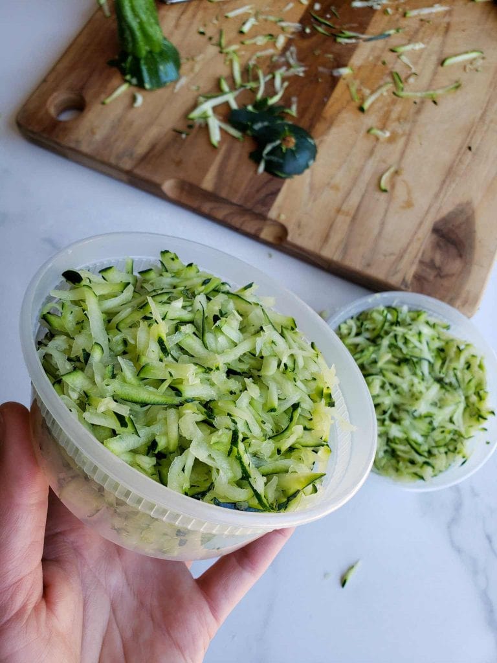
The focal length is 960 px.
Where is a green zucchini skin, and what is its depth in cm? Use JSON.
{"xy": [276, 140], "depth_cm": 48.3}
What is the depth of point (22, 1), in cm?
53.8
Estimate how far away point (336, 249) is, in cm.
47.3
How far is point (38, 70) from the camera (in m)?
0.52
